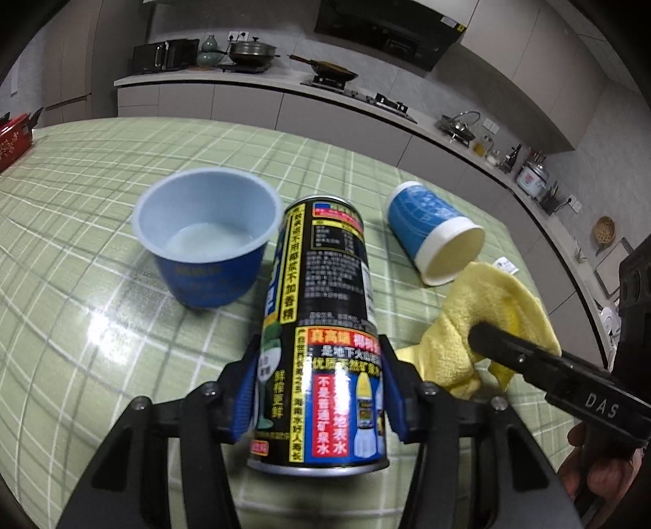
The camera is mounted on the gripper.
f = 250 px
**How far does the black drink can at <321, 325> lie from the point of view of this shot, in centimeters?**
approx. 8.7 cm

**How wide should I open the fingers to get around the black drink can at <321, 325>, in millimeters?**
approx. 46 mm

